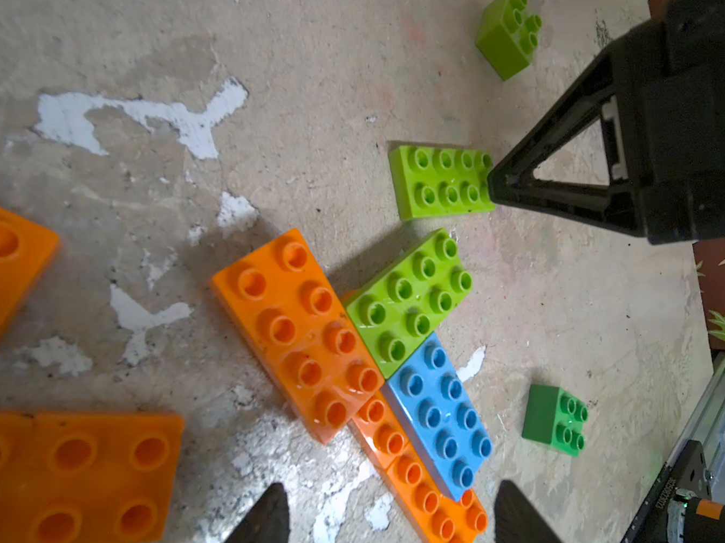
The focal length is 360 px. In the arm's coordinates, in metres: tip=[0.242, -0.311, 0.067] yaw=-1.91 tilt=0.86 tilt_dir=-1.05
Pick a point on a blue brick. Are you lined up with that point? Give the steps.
Blue brick: at (423, 391)
Going straight down, the gripper lands at: (306, 456)
Error right in the picture ≈ 0.040 m
Error up in the picture ≈ 0.022 m
Picture right, in the arm's axes = (cos(yaw), sin(yaw)) = (cos(-1.91), sin(-1.91)) = (-0.333, -0.943)
Picture up, in the arm's axes = (-sin(yaw), cos(yaw)) = (0.943, -0.333)
Move = error right · picture right + error up · picture up = 0.040 · (-0.333, -0.943) + 0.022 · (0.943, -0.333) = (0.007, -0.045) m
New position = tip + move = (0.242, -0.311) + (0.007, -0.045) = (0.249, -0.356) m
Distance to move = √(0.007² + (-0.045)²) = 0.046 m
Lined up (within 0.02 m)? 0.046 ≥ 0.02, so no
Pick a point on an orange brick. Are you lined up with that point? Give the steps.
Orange brick: at (2, 488)
Going straight down, the gripper lands at: (306, 456)
Error right in the picture ≈ -0.080 m
Error up in the picture ≈ 0.008 m, after correcting for the viewing angle (in raw pixels, the point is below the landing spot)
Picture right, in the arm's axes = (cos(yaw), sin(yaw)) = (cos(-1.91), sin(-1.91)) = (-0.333, -0.943)
Picture up, in the arm's axes = (-sin(yaw), cos(yaw)) = (0.943, -0.333)
Move = error right · picture right + error up · picture up = -0.080 · (-0.333, -0.943) + 0.008 · (0.943, -0.333) = (0.034, 0.073) m
New position = tip + move = (0.242, -0.311) + (0.034, 0.073) = (0.276, -0.238) m
Distance to move = √(0.034² + 0.073²) = 0.081 m
Lined up (within 0.02 m)? 0.081 ≥ 0.02, so no
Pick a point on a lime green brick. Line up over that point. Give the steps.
Lime green brick: at (510, 28)
Going straight down, the gripper lands at: (306, 456)
Error right in the picture ≈ 0.105 m
Error up in the picture ≈ 0.211 m
Picture right, in the arm's axes = (cos(yaw), sin(yaw)) = (cos(-1.91), sin(-1.91)) = (-0.333, -0.943)
Picture up, in the arm's axes = (-sin(yaw), cos(yaw)) = (0.943, -0.333)
Move = error right · picture right + error up · picture up = 0.105 · (-0.333, -0.943) + 0.211 · (0.943, -0.333) = (0.164, -0.169) m
New position = tip + move = (0.242, -0.311) + (0.164, -0.169) = (0.406, -0.480) m
Distance to move = √(0.164² + (-0.169)²) = 0.235 m
Lined up before the move (within 0.02 m)? 0.235 ≥ 0.02, so no
